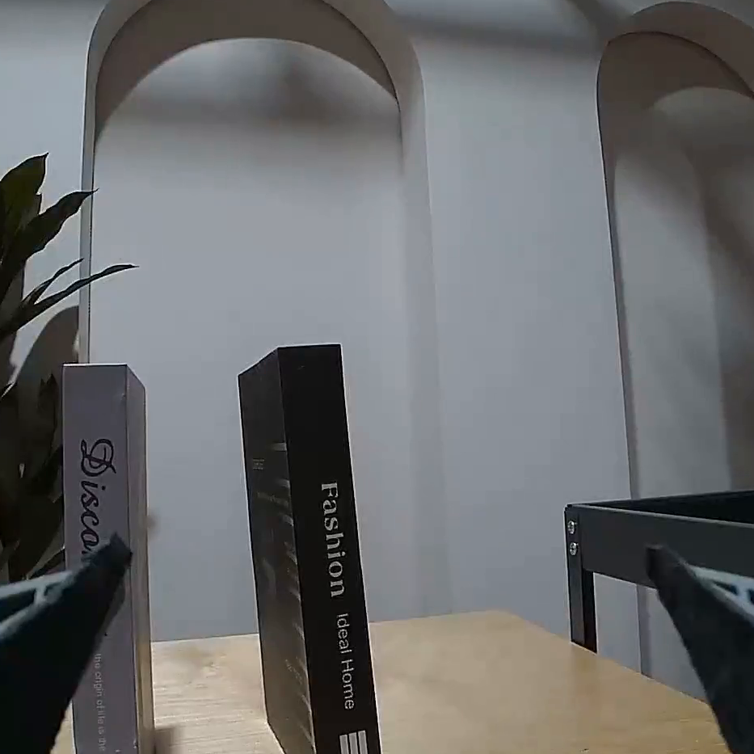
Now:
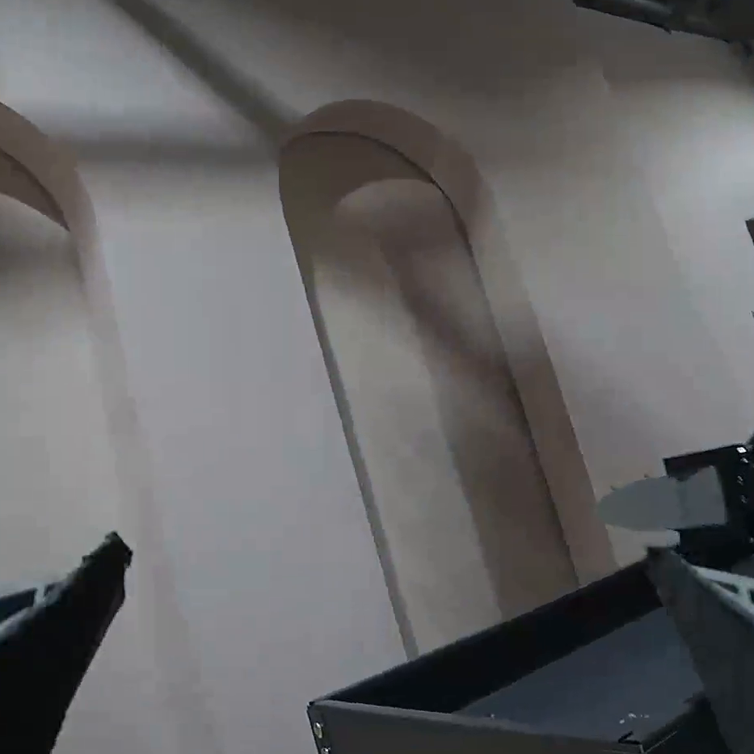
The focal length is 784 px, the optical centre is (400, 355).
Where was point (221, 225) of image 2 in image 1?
[537, 112]
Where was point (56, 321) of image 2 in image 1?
[375, 180]
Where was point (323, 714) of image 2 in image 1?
[579, 514]
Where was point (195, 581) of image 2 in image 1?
[458, 430]
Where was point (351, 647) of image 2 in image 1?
hidden
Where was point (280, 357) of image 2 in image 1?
[570, 245]
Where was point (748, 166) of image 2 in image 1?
out of view
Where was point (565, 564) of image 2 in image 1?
out of view
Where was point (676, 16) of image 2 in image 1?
out of view
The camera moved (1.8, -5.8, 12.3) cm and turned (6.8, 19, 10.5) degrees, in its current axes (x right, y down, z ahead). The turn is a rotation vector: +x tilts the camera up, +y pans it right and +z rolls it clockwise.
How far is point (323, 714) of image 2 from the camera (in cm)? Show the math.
Same point in image 1: (579, 514)
Lens distortion: too large to triangulate
Depth by eye ≈ 60.6 cm
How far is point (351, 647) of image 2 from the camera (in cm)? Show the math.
Same point in image 1: hidden, so can't triangulate
Depth by eye ≈ 176.8 cm
